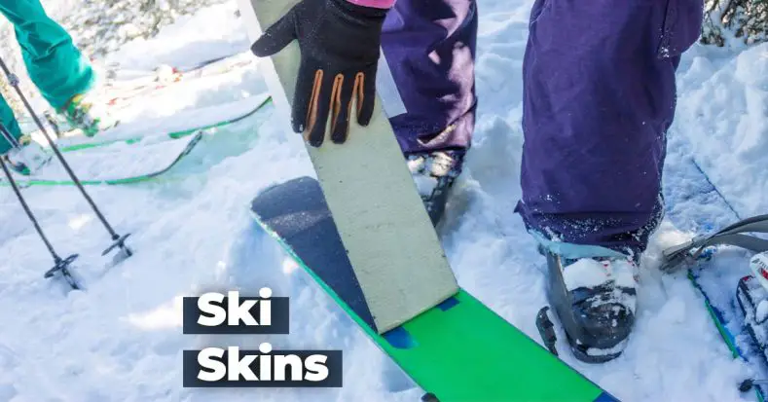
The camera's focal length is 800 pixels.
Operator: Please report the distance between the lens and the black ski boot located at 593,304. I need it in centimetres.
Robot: Roughly 118.9cm.
